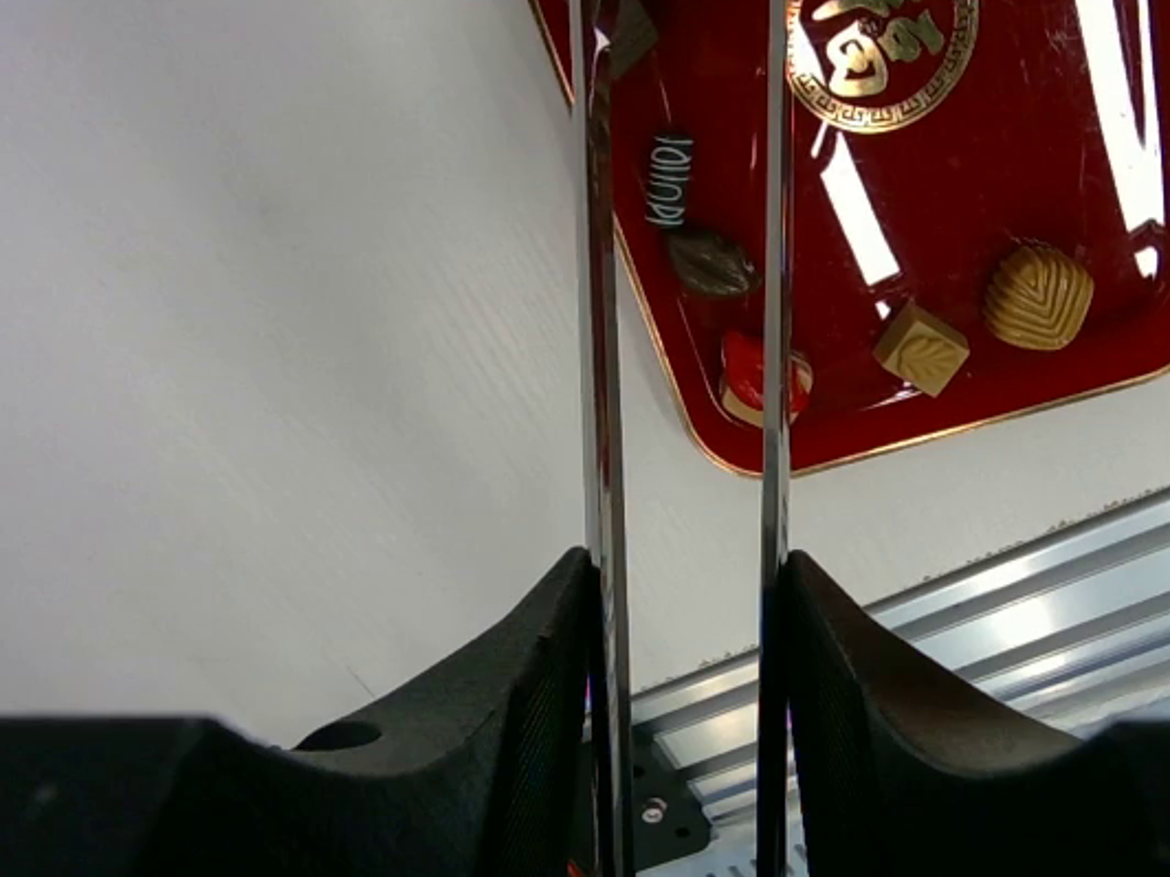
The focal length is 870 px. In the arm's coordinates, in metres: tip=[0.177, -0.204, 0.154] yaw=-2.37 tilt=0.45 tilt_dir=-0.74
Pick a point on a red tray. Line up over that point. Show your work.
Red tray: pixel (1063, 121)
Going straight down, the gripper lands at: (701, 346)
Gap right in the picture ≈ 0.103 m
Gap up in the picture ≈ 0.067 m
Picture right, in the arm's axes = (cos(yaw), sin(yaw)) = (cos(-2.37), sin(-2.37)) = (-0.717, -0.697)
Picture up, in the arm's axes = (-sin(yaw), cos(yaw)) = (0.697, -0.717)
Move = gap right * picture right + gap up * picture up = 0.103 * (-0.717, -0.697) + 0.067 * (0.697, -0.717) = (-0.027, -0.120) m
Goal = tip + move = (0.177, -0.204) + (-0.027, -0.120) = (0.150, -0.324) m
Length of the move = sqrt((-0.027)^2 + (-0.120)^2) = 0.123 m
Lined up before the move (within 0.02 m)? 0.123 >= 0.02, so no
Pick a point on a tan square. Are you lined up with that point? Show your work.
Tan square: pixel (926, 352)
Going straight down, the gripper lands at: (701, 346)
Gap right in the picture ≈ 0.069 m
Gap up in the picture ≈ 0.001 m
Picture right, in the arm's axes = (cos(yaw), sin(yaw)) = (cos(-2.37), sin(-2.37)) = (-0.717, -0.697)
Picture up, in the arm's axes = (-sin(yaw), cos(yaw)) = (0.697, -0.717)
Move = gap right * picture right + gap up * picture up = 0.069 * (-0.717, -0.697) + 0.001 * (0.697, -0.717) = (-0.049, -0.049) m
Goal = tip + move = (0.177, -0.204) + (-0.049, -0.049) = (0.128, -0.253) m
Length of the move = sqrt((-0.049)^2 + (-0.049)^2) = 0.069 m
Lined up (within 0.02 m)? 0.069 >= 0.02, so no
